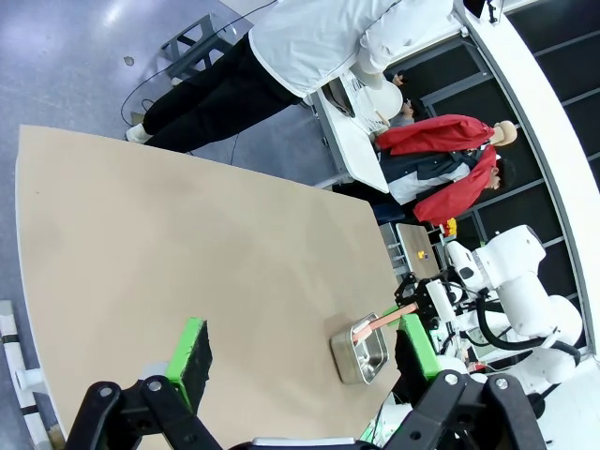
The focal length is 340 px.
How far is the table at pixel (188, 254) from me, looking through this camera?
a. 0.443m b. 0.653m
a. 0.443m
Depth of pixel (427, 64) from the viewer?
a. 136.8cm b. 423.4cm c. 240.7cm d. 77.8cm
b. 423.4cm
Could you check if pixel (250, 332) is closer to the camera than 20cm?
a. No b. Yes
a. No
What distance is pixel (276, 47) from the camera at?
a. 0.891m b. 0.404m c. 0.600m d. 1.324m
a. 0.891m
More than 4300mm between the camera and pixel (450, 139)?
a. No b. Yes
a. No
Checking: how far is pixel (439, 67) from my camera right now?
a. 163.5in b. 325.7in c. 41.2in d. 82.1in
a. 163.5in
